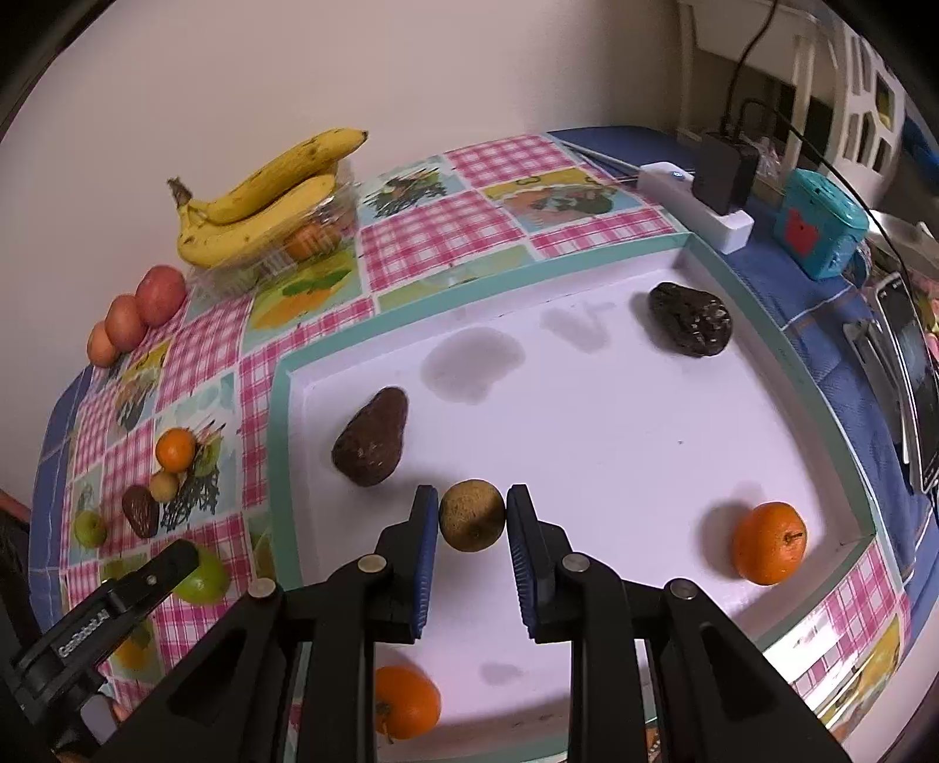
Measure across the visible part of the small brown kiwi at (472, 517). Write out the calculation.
Physical span ~ 2.6 cm
Opposite edges: (472, 479), (472, 552)
Span in pixels = 552 - 479 = 73 px
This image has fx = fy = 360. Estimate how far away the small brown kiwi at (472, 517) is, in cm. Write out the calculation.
Depth = focal length * physical span / span in pixels = 360 * 2.6 / 73 = 12.8 cm
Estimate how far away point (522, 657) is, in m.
0.12
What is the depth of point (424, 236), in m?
0.27
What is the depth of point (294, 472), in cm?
17.7
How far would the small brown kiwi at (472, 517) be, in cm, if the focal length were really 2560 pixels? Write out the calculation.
Depth = focal length * physical span / span in pixels = 2560 * 2.6 / 73 = 91.2 cm
